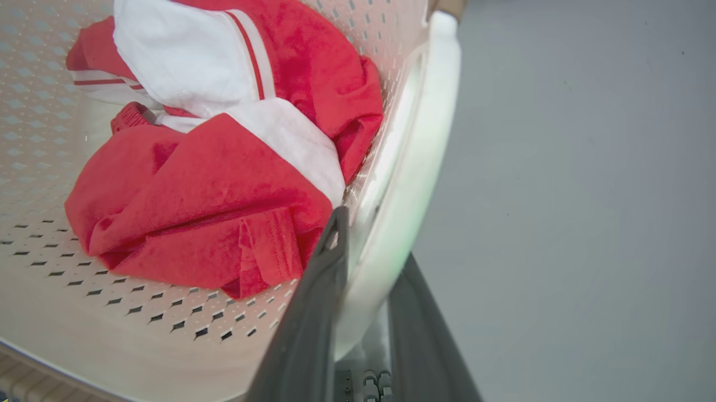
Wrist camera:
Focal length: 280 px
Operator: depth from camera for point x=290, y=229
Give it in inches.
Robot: Estimated at 7.5 in.
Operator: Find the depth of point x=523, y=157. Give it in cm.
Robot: 44.3 cm from the camera.
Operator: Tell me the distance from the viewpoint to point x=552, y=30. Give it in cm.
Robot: That's 45.0 cm.
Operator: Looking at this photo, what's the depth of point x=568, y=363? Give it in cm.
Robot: I'd say 41.9 cm.
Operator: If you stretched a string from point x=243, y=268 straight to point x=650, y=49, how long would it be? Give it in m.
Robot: About 0.719 m, straight-line.
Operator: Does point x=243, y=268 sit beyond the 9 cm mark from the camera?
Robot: yep
